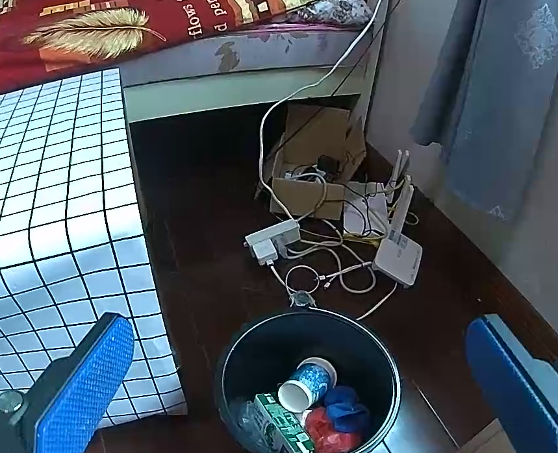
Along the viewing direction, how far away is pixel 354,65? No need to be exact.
~108 centimeters.
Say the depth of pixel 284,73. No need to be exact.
~101 centimeters.
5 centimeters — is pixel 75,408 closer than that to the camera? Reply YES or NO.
NO.
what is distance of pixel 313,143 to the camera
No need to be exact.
~122 centimeters.
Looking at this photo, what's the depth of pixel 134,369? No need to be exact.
~51 centimeters.
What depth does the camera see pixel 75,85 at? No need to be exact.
~69 centimeters.
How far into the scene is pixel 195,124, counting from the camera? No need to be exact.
~135 centimeters.
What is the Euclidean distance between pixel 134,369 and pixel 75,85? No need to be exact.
~55 centimeters.
